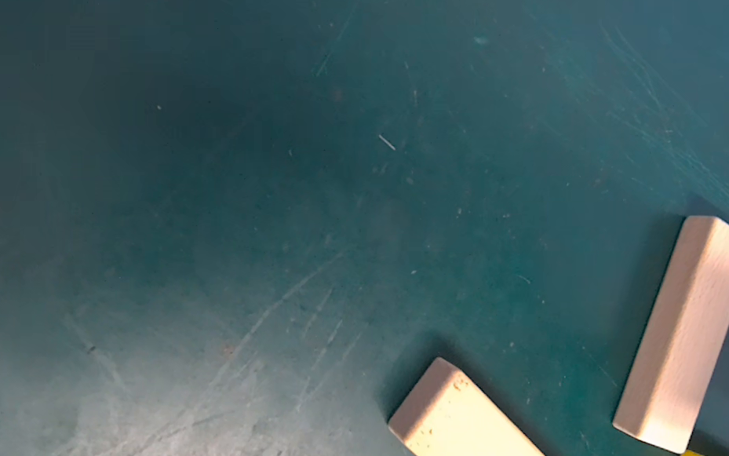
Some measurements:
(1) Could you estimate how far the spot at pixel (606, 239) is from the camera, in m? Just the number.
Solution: 0.202
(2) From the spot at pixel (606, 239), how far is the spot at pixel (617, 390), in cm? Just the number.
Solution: 6.0
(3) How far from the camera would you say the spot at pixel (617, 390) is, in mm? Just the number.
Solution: 216
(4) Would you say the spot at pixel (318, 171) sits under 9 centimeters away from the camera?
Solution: nope
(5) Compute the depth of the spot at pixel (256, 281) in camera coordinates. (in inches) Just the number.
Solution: 6.1
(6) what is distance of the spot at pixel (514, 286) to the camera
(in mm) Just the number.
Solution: 189
